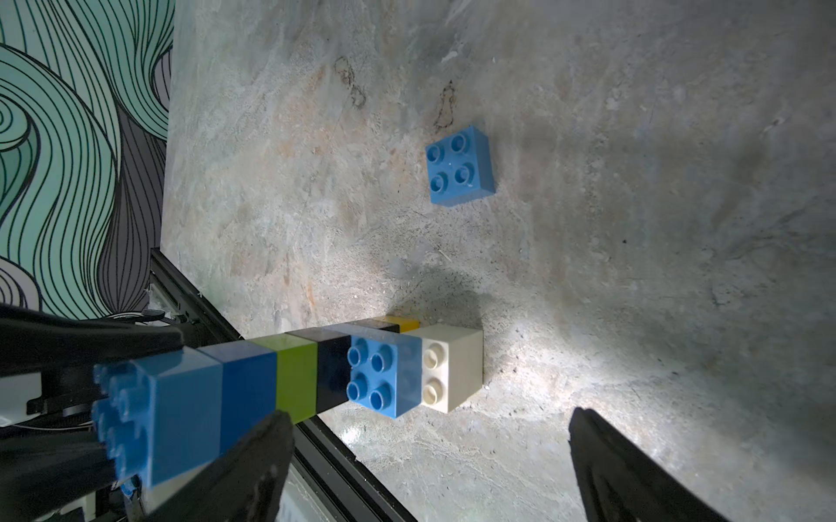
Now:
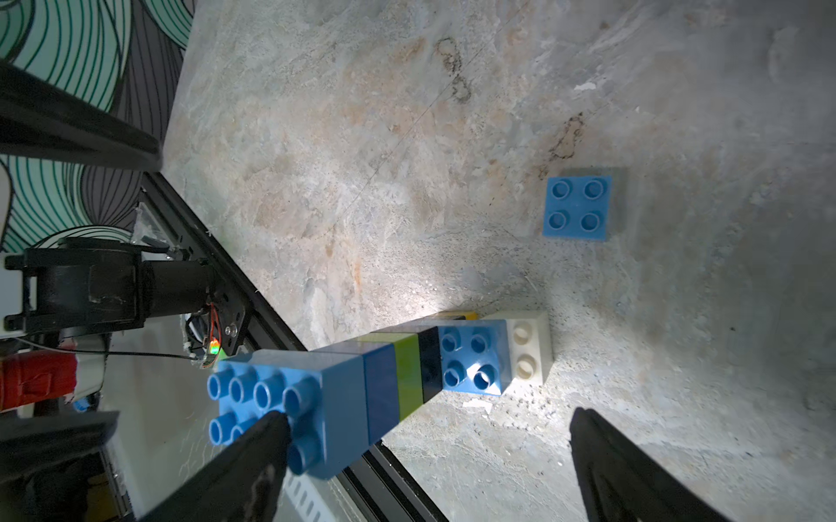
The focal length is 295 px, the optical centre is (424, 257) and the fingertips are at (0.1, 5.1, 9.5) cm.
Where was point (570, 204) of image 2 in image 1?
[444, 164]
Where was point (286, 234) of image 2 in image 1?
[254, 276]
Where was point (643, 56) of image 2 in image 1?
[488, 11]
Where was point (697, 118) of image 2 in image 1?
[543, 47]
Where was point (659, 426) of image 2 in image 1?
[585, 368]
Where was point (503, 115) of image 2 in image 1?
[393, 106]
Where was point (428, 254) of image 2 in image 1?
[360, 256]
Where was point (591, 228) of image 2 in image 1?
[463, 180]
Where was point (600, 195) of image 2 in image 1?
[464, 146]
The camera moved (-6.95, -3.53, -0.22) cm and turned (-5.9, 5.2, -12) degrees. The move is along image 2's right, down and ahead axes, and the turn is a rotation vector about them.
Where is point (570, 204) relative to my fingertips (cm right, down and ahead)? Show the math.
In image 1: (444, 164)
Lens distortion: small
Corrected for the turn = (444, 164) rotated by (5.9, -5.2, 12) degrees = (440, 134)
Parallax in x = 440 - 570 = -130 px
Pixels from centre = 440 - 424 = 16 px
Depth = (focal length * move right - pixels from centre * move ahead) / parallax = (295 * (-6.95) - 16 * (-0.22)) / (-130) = (-2050.25 - (-3.52)) / (-130) = -2046.73 / (-130) = 15.7 cm
Right of the camera = (x - centre x) * depth / focal length = (570 - 424) * 15.7 / 295 = 7.8 cm
Down from the camera = (y - centre y) * depth / focal length = (204 - 257) * 15.7 / 295 = -2.8 cm
Offset = (right, down, depth) - fingertips = (7.8, -2.8, 15.7) - (0.1, 5.1, 9.5) = (7.7, -7.9, 6.2) cm
Between the fingers? no
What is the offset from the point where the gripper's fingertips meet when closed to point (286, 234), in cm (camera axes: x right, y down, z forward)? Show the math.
In image 1: (254, 276)
Lens distortion: small
Corrected for the turn = (254, 276) rotated by (5.9, -5.2, 12) degrees = (218, 205)
Parallax in x = 218 - 286 = -68 px
Pixels from centre = 218 - 424 = -206 px
Depth = (focal length * move right - pixels from centre * move ahead) / parallax = (295 * (-6.95) - (-206) * (-0.22)) / (-68) = (-2050.25 - 45.32) / (-68) = -2095.57 / (-68) = 30.8 cm
Right of the camera ≈ -14.6 cm
Down from the camera ≈ -2.3 cm
Offset = (right, down, depth) - fingertips = (-14.6, -2.3, 30.8) - (0.1, 5.1, 9.5) = (-14.7, -7.4, 21.3) cm
Between the fingers? no
